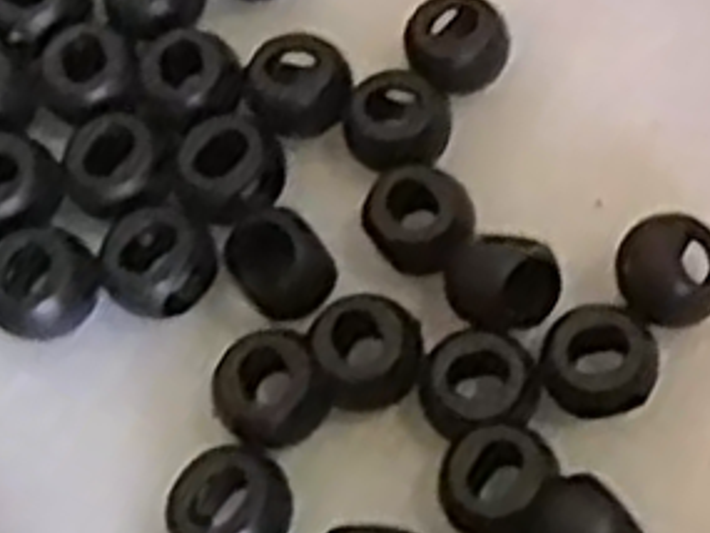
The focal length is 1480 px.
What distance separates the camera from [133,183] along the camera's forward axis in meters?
0.27

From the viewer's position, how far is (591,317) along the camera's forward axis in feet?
0.78

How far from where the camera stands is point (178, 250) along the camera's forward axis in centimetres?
25.9

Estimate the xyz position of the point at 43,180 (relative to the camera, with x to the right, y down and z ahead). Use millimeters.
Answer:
(-53, -15, 269)

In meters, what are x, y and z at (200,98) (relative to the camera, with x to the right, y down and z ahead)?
(-0.027, -0.031, 0.274)

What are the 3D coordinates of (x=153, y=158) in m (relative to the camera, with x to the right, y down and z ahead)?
(-0.035, -0.019, 0.267)

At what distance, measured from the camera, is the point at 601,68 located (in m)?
0.27

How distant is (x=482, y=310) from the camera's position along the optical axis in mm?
237

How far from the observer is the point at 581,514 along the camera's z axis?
22.6cm

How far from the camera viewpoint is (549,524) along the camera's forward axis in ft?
0.74

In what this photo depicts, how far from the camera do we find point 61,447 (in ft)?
0.87

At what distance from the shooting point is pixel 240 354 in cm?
24.8
